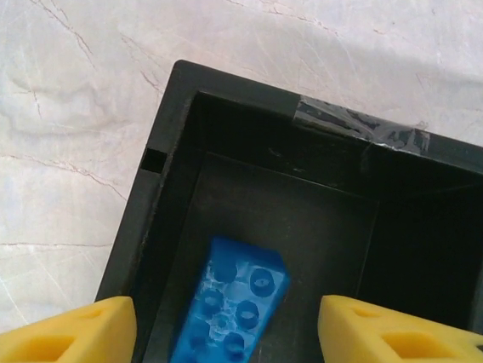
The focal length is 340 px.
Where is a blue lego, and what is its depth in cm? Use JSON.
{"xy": [233, 324], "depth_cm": 13.5}
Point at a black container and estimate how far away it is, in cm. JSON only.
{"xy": [139, 229], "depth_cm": 10.1}
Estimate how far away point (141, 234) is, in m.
0.101
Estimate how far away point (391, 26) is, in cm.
19.5
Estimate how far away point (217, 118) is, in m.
0.125
